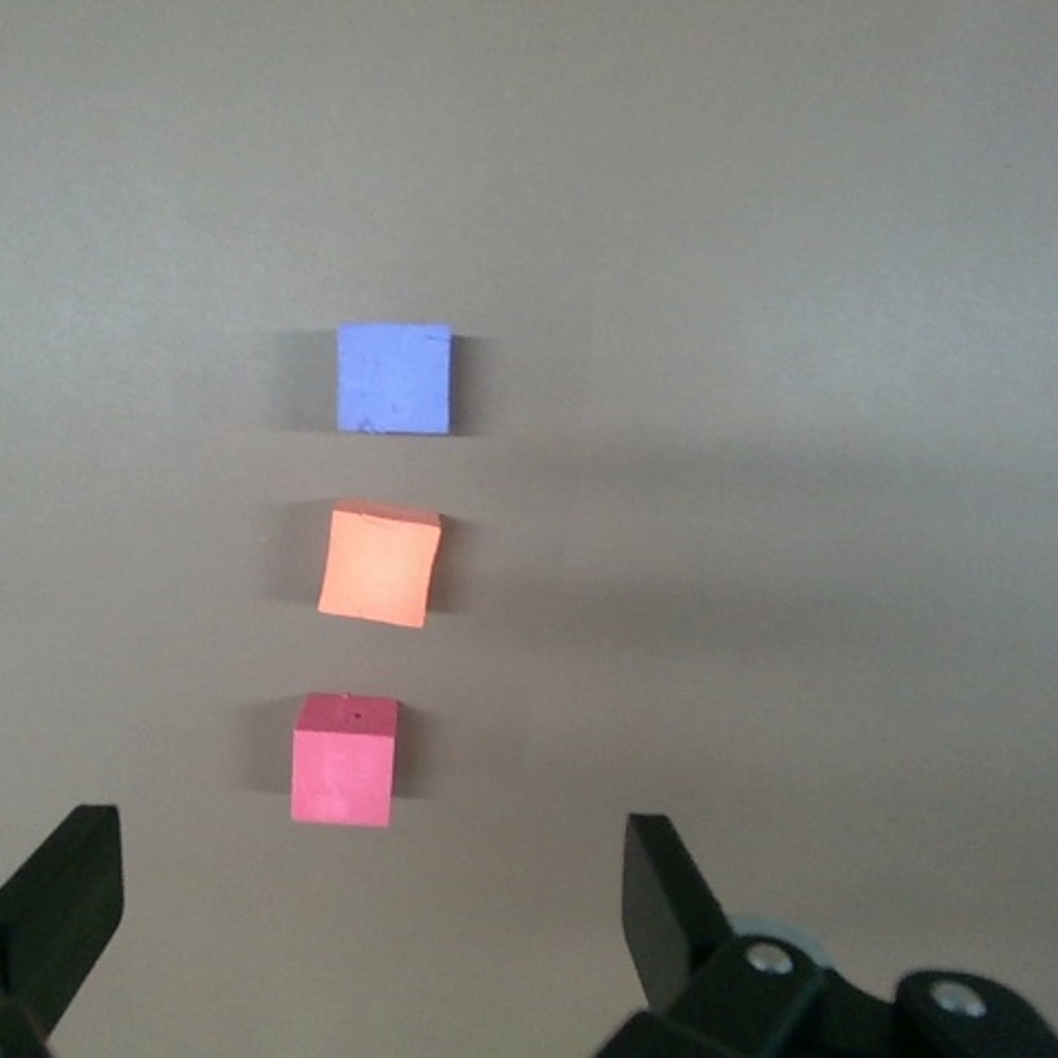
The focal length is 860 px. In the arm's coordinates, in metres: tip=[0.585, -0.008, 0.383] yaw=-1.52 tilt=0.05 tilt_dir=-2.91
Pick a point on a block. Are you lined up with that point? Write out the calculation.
Block: pixel (384, 545)
Spot straight below the gripper: (404, 566)
Gap right in the image: about -0.011 m
Gap up in the image: about 0.013 m
Image right, in the arm's axes = (cos(yaw), sin(yaw)) = (cos(-1.52), sin(-1.52)) = (0.051, -0.999)
Image up, in the arm's axes = (-sin(yaw), cos(yaw)) = (0.999, 0.051)
Move = gap right * image right + gap up * image up = -0.011 * (0.051, -0.999) + 0.013 * (0.999, 0.051) = (0.012, 0.012) m
New position = tip + move = (0.585, -0.008) + (0.012, 0.012) = (0.597, 0.004) m
Distance to move = sqrt(0.012^2 + 0.012^2) = 0.017 m
Lined up (within 0.02 m)? 0.017 < 0.02, so yes
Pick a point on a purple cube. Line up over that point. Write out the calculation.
Purple cube: pixel (393, 364)
Spot straight below the gripper: (404, 566)
Gap right in the image: about -0.003 m
Gap up in the image: about 0.113 m
Image right, in the arm's axes = (cos(yaw), sin(yaw)) = (cos(-1.52), sin(-1.52)) = (0.051, -0.999)
Image up, in the arm's axes = (-sin(yaw), cos(yaw)) = (0.999, 0.051)
Move = gap right * image right + gap up * image up = -0.003 * (0.051, -0.999) + 0.113 * (0.999, 0.051) = (0.113, 0.009) m
New position = tip + move = (0.585, -0.008) + (0.113, 0.009) = (0.698, 0.001) m
Distance to move = sqrt(0.113^2 + 0.009^2) = 0.113 m
Lined up already (within 0.02 m)? 0.113 >= 0.02, so no
